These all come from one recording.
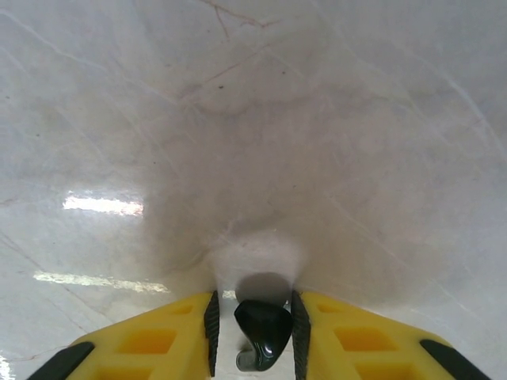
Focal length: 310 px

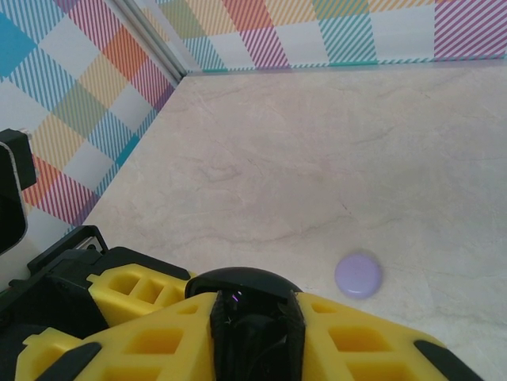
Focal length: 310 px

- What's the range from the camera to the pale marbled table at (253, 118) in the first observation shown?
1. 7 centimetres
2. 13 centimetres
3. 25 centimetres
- 1. 7 centimetres
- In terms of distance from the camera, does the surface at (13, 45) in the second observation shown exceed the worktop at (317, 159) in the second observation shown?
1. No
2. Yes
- 2. Yes
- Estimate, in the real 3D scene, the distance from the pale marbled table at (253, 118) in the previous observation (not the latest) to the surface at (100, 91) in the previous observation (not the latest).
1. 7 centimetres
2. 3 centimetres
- 2. 3 centimetres
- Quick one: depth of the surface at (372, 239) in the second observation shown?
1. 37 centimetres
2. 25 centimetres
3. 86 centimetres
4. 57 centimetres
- 1. 37 centimetres
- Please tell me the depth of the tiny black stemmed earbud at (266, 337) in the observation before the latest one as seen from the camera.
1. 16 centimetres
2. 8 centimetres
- 2. 8 centimetres
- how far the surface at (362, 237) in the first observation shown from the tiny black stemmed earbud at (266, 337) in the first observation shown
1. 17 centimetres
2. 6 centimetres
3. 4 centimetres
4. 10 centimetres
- 3. 4 centimetres
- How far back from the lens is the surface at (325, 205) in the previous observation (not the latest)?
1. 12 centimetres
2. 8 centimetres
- 2. 8 centimetres
